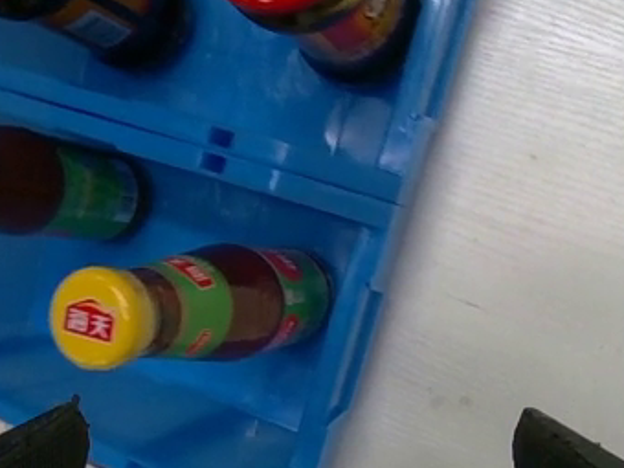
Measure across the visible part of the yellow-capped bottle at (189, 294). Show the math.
Actual span ≈ 4.1 cm
Edge pixels: (184, 253), (198, 359)
Span in the image = sqrt((198 - 184)^2 + (359 - 253)^2) = 107 px
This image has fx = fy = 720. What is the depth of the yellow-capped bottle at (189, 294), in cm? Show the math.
Distance = focal length * actual span / span in the image = 720 * 4.1 / 107 = 27.6 cm
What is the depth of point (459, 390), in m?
0.389
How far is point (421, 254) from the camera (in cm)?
38.8
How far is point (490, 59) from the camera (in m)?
0.368
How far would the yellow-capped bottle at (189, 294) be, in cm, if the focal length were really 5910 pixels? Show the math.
Distance = focal length * actual span / span in the image = 5910 * 4.1 / 107 = 226.5 cm
